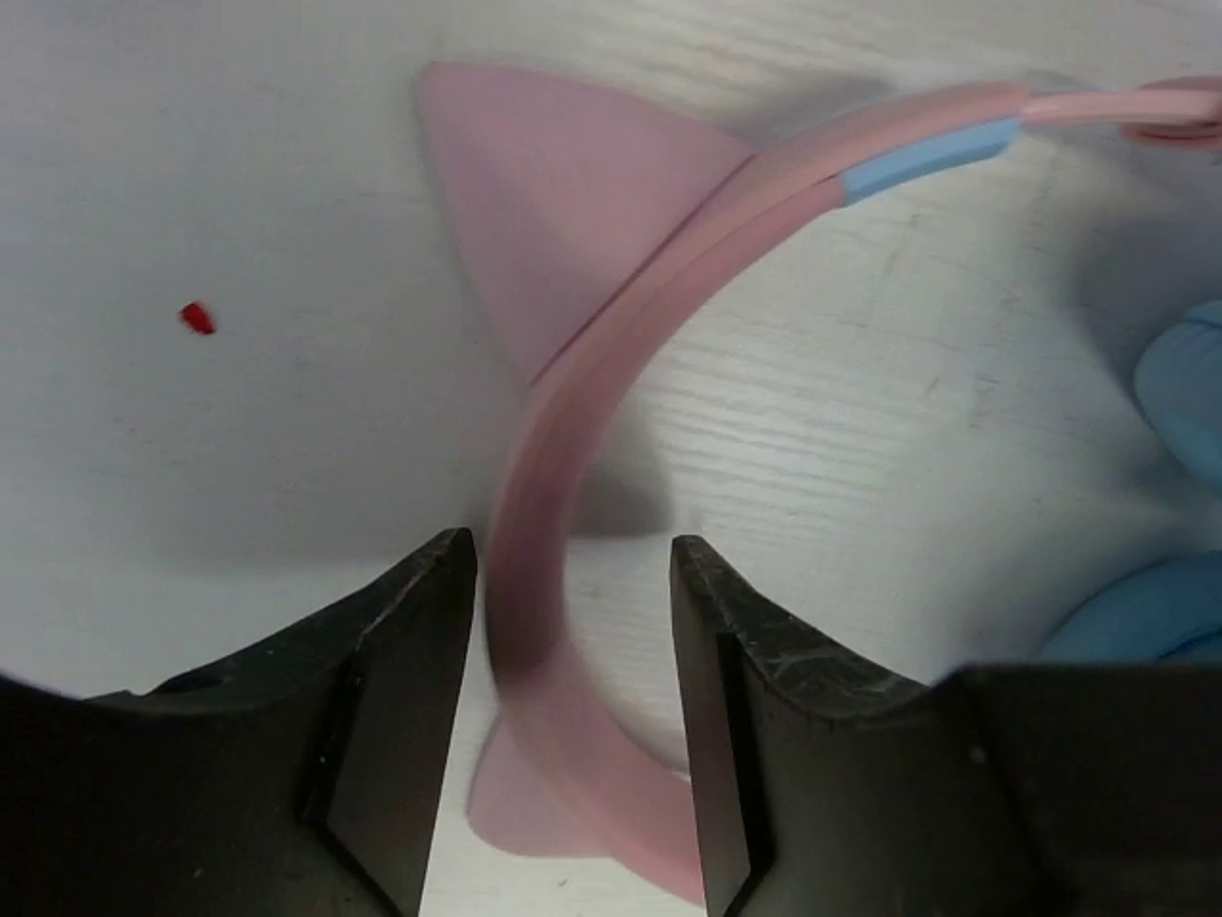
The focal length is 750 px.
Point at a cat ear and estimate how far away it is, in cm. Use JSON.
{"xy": [569, 176], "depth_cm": 12.4}
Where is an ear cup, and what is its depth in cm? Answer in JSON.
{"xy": [1177, 381], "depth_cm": 14.4}
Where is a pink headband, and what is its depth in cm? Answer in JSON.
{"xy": [604, 211], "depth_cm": 12.8}
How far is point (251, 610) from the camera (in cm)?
15.4
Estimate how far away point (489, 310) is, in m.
0.133
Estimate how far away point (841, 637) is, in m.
0.179
